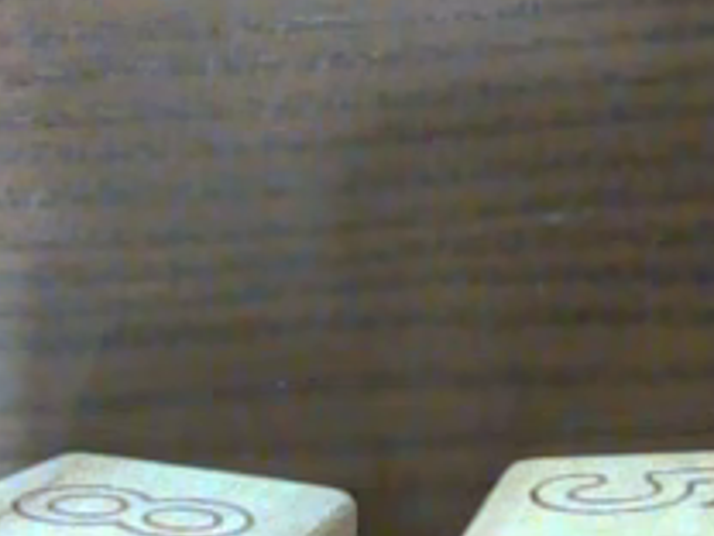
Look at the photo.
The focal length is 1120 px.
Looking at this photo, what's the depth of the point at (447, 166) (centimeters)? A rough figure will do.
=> About 11 centimeters
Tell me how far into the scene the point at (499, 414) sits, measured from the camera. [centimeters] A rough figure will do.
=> About 11 centimeters
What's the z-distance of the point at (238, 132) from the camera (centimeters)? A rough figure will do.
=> About 11 centimeters
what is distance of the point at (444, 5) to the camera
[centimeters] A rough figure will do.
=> About 11 centimeters
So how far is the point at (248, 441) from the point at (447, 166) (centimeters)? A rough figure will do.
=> About 3 centimeters
